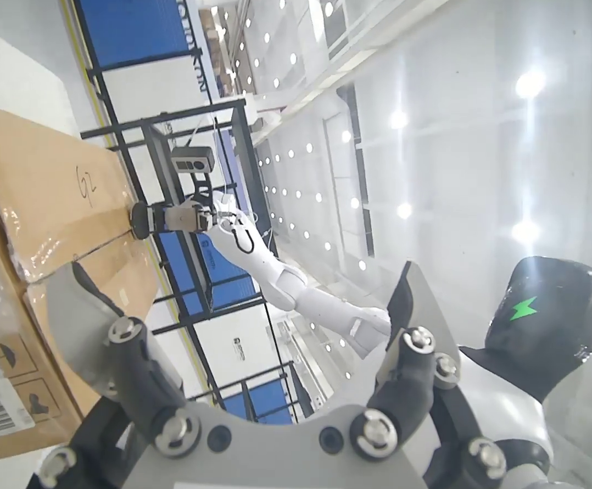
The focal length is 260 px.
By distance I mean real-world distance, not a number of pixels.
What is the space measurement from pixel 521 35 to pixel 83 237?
214.84 inches

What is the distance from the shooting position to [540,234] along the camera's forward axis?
385.4 centimetres

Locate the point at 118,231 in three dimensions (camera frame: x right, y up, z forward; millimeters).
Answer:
(-232, 18, 326)

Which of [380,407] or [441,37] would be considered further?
[441,37]

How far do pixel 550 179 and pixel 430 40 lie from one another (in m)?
2.704

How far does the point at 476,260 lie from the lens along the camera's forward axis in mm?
4462

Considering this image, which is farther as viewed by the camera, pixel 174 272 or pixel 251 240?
pixel 174 272

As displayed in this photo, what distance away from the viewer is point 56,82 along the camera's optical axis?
0.557m

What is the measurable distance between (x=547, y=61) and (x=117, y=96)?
5.248 metres

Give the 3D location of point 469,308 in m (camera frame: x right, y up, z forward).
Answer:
(3.014, -1.112, 4.649)

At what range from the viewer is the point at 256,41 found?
524.3 cm

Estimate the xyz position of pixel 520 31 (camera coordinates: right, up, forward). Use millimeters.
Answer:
(3075, 2917, 3522)

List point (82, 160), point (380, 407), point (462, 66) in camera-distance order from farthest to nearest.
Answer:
point (462, 66) → point (82, 160) → point (380, 407)

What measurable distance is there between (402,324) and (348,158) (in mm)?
5615

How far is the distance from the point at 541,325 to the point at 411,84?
503.4 centimetres

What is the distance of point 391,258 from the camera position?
18.285 ft

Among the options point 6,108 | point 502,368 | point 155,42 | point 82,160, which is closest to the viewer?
point 82,160

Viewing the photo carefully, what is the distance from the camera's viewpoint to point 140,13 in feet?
7.947

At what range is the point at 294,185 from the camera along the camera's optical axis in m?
6.468

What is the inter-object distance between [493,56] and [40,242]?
17.921ft

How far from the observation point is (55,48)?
6.152 ft

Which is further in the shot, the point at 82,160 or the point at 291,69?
the point at 291,69

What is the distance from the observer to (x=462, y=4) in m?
3.804
